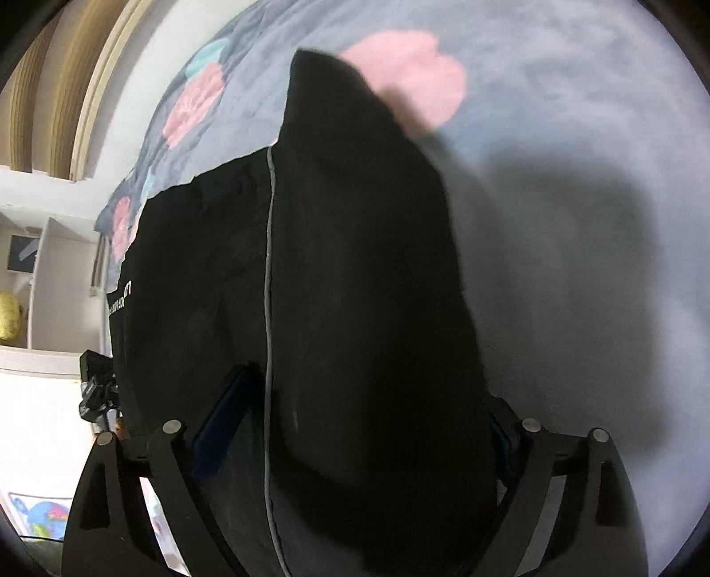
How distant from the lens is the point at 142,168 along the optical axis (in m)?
0.53

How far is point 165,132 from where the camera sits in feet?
1.38

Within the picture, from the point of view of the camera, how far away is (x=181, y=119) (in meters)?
0.37

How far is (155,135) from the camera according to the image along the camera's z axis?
18.24 inches

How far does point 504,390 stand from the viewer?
0.337 ft

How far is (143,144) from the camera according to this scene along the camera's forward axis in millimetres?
527
